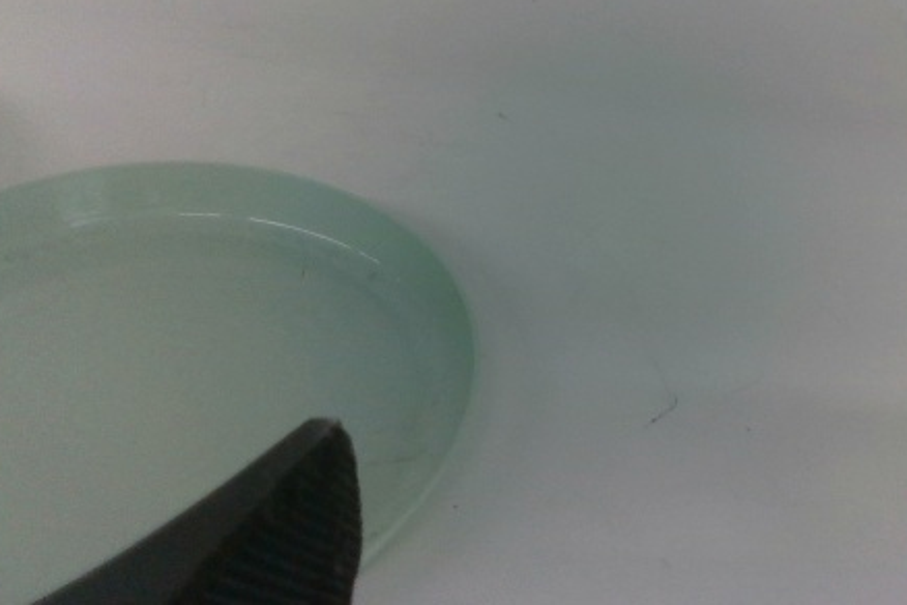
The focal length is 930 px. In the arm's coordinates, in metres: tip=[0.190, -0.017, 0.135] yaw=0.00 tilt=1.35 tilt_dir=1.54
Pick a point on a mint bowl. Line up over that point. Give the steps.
Mint bowl: pixel (145, 336)
Spot straight below the gripper: below the picture
Offset right in the picture ≈ -0.135 m
Offset up in the picture ≈ 0.144 m
Picture right, in the arm's axes = (cos(yaw), sin(yaw)) = (cos(0.00), sin(0.00)) = (1.000, 0.000)
Picture up, in the arm's axes = (-sin(yaw), cos(yaw)) = (0.000, 1.000)
Move = offset right × picture right + offset up × picture up = -0.135 × (1.000, 0.000) + 0.144 × (0.000, 1.000) = (-0.135, 0.144) m
New position = tip + move = (0.190, -0.017) + (-0.135, 0.144) = (0.055, 0.127) m
Length of the move = √((-0.135)² + 0.144²) = 0.197 m
Lined up before the move (within 0.02 m)? 0.197 ≥ 0.02, so no
